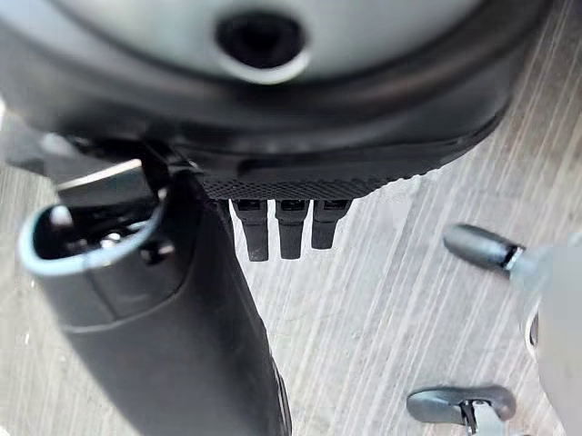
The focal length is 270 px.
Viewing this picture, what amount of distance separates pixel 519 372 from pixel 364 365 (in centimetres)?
29.8

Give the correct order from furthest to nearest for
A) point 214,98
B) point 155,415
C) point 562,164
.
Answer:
1. point 562,164
2. point 155,415
3. point 214,98

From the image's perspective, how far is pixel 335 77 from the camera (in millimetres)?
46

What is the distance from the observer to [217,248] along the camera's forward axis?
6.5 cm

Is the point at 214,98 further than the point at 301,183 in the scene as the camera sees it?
No

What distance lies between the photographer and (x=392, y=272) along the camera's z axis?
0.569 meters

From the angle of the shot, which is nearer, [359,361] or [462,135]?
[462,135]

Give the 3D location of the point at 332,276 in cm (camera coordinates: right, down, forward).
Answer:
(9.1, 10.7, 59.7)

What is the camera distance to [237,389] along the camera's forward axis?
7.6cm

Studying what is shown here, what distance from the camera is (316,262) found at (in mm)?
601

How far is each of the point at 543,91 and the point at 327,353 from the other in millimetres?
658

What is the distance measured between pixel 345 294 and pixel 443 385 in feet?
0.894

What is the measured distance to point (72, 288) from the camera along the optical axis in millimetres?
48

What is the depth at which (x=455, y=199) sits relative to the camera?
530mm

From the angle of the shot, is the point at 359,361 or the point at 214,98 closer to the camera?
the point at 214,98

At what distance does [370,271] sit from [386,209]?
133 mm

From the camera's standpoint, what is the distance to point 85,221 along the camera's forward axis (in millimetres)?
54

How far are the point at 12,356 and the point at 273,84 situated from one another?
1308 mm

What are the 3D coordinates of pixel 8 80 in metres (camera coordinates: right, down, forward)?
(-0.046, -0.024, 0.043)

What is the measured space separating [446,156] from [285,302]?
594 mm

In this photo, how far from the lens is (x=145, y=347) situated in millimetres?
56

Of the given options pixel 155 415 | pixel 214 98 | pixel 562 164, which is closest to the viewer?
pixel 214 98

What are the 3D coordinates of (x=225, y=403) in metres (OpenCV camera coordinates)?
(-0.017, 0.047, 0.074)
